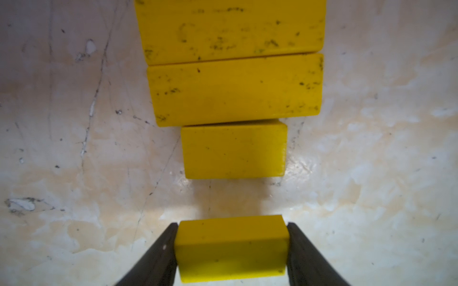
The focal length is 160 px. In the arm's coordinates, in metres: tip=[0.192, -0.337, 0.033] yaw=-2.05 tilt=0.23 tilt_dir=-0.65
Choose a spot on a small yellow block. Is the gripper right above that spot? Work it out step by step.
Small yellow block: at (230, 249)
Going straight down, the gripper lands at: (231, 232)
Error right in the image ≈ -0.001 m
Error up in the image ≈ 0.002 m
Image right, in the arm's axes = (cos(yaw), sin(yaw)) = (cos(-2.05), sin(-2.05)) = (-0.461, -0.887)
Image up, in the arm's axes = (-sin(yaw), cos(yaw)) = (0.887, -0.461)
Move = error right * image right + error up * image up = -0.001 * (-0.461, -0.887) + 0.002 * (0.887, -0.461) = (0.002, 0.000) m
Goal = tip + move = (0.192, -0.337) + (0.002, 0.000) = (0.194, -0.337) m
Distance to move = sqrt(0.002^2 + 0.000^2) = 0.002 m
Lined up (within 0.02 m)? 0.002 < 0.02, so yes
